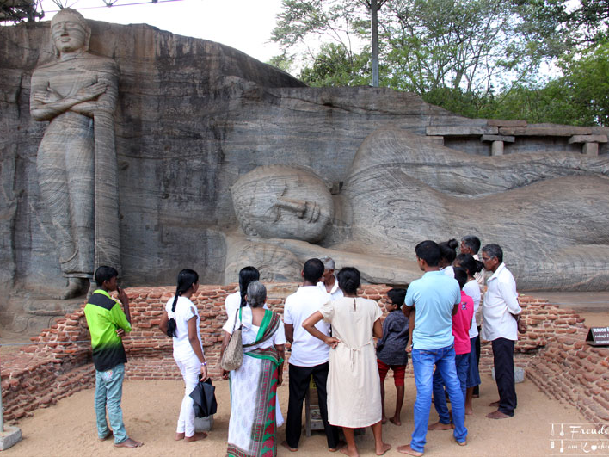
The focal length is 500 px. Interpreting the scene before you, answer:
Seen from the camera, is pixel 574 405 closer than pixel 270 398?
No

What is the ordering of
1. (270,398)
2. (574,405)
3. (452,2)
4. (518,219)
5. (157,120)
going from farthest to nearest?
(452,2), (157,120), (518,219), (574,405), (270,398)

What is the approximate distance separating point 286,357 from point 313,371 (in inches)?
80.1

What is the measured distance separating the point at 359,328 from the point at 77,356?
147 inches

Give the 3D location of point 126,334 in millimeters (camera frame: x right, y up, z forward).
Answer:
(-2030, -1209, 5696)

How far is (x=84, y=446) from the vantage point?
3.82m

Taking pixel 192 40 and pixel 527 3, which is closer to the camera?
pixel 192 40

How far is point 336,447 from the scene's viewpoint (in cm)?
362

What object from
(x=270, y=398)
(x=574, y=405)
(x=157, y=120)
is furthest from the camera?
(x=157, y=120)

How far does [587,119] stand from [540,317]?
9.50 meters

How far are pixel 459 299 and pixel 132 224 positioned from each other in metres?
5.88

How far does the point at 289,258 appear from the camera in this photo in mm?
6142

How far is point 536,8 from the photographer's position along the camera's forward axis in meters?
16.6

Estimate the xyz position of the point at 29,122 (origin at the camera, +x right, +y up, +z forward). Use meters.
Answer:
(-4.44, 1.71, 8.01)

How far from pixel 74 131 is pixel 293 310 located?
5209mm

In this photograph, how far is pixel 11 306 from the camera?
7486 millimetres

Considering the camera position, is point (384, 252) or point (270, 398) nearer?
point (270, 398)

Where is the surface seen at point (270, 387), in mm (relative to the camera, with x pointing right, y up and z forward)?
(-225, -1052, 3321)

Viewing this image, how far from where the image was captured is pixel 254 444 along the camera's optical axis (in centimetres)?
328

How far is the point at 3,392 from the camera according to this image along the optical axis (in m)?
4.49

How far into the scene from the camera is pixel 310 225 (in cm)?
692

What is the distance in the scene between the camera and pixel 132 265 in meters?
7.87

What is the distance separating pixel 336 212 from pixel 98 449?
456 cm
